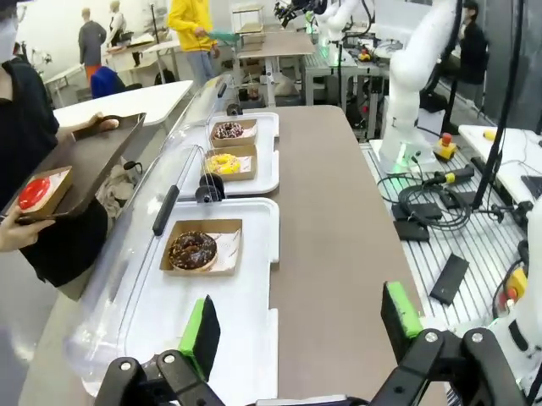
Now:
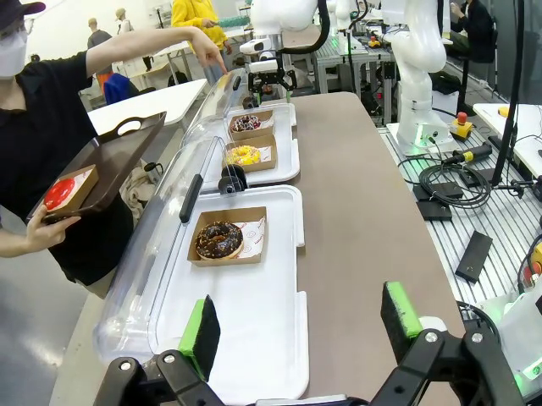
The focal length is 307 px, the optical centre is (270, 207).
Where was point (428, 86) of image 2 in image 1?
[416, 104]
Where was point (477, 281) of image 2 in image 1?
[451, 303]
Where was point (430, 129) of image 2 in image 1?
[413, 149]
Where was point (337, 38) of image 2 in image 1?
[328, 49]
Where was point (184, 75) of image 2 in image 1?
[171, 74]
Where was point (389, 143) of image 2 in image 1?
[371, 160]
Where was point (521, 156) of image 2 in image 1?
[503, 181]
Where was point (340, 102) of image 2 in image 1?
[325, 115]
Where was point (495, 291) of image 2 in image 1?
[469, 315]
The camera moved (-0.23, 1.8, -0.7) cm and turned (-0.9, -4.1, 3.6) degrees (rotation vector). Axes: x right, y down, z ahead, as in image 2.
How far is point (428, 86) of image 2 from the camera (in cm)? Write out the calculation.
Match in image 1: (416, 104)
Lens distortion: too large to triangulate
Estimated depth: about 86.4 cm
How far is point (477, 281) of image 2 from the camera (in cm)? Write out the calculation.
Match in image 1: (451, 303)
Lens distortion: too large to triangulate
Estimated depth: about 56.9 cm
